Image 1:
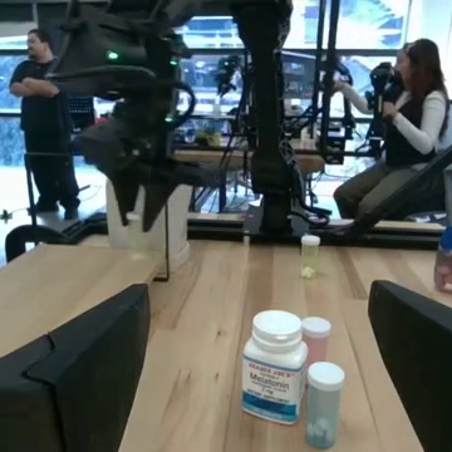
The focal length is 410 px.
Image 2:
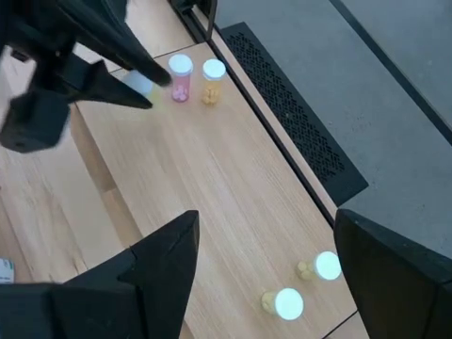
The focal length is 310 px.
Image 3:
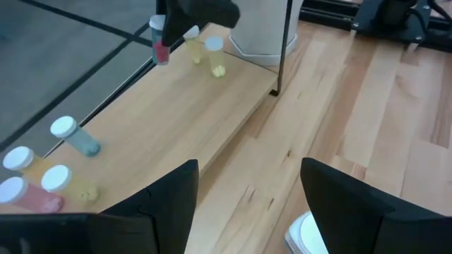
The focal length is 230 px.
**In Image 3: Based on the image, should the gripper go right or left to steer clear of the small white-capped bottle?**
Right.

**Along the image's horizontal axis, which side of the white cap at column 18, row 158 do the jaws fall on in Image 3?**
Right.

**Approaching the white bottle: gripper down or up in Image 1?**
Down.

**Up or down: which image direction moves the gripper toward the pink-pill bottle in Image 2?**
Up.

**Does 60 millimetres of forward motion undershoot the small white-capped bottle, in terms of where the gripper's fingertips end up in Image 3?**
Yes.

